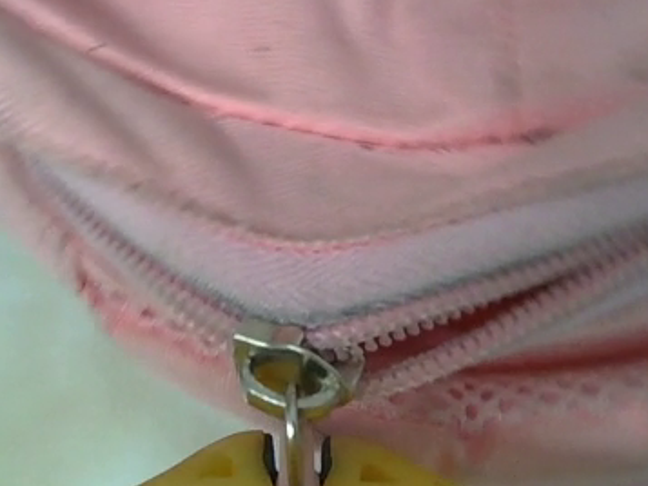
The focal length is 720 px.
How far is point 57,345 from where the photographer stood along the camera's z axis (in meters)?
0.194

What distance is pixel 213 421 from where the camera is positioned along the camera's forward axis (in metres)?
0.184

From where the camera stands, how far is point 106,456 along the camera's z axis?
18.4cm

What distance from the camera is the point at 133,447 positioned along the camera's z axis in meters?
0.184

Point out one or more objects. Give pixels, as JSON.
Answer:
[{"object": "zipper slider", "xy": [293, 372]}]

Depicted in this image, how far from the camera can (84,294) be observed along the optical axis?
0.193 meters
